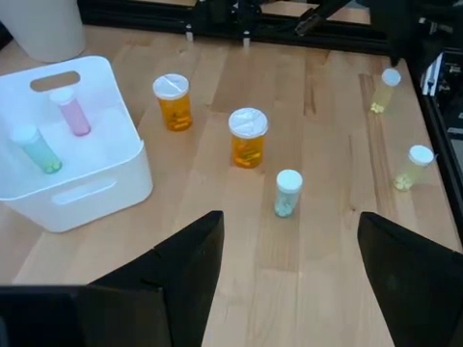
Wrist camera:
Sorting the pink bottle at column 63, row 95 and the pale yellow bottle at column 391, row 76 by pixel x in descending order, which comes first, the pale yellow bottle at column 391, row 76 or the pink bottle at column 63, row 95?
Answer:
the pale yellow bottle
Shifting the pink bottle at column 63, row 95 which way, right or left in the camera view, would widen the horizontal gap between it and the pale yellow bottle at column 391, row 76?
Answer:
left
